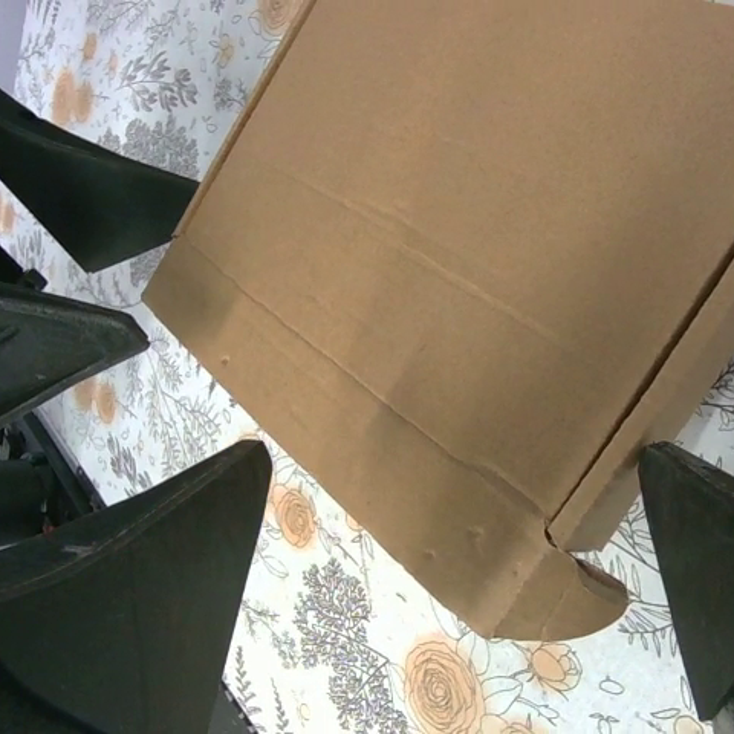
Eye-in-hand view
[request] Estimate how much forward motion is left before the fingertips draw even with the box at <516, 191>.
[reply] 6.7 cm in the pointing direction.
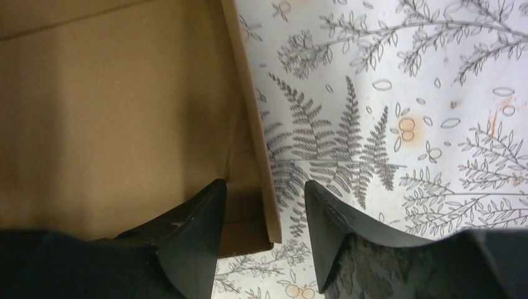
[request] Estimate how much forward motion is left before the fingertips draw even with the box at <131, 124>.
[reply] 3.0 cm in the pointing direction.
